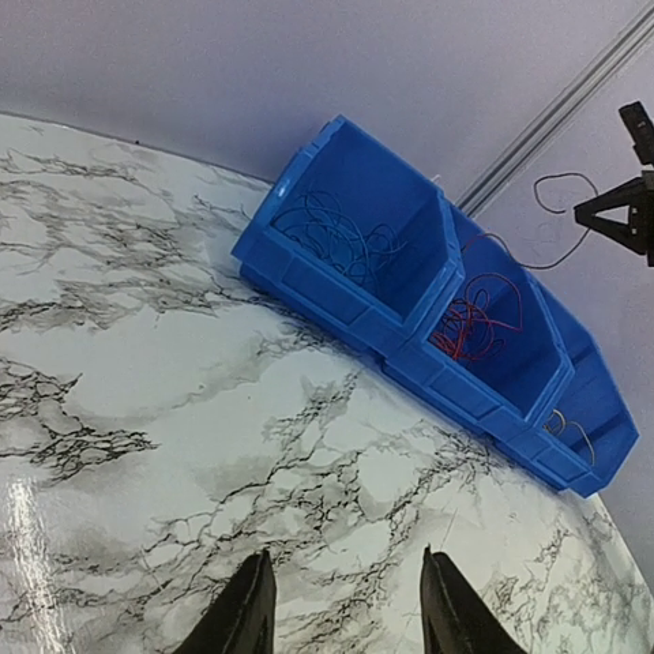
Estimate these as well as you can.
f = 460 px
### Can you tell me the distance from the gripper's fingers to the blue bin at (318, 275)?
The blue bin at (318, 275) sits 270 millimetres from the gripper's fingertips.

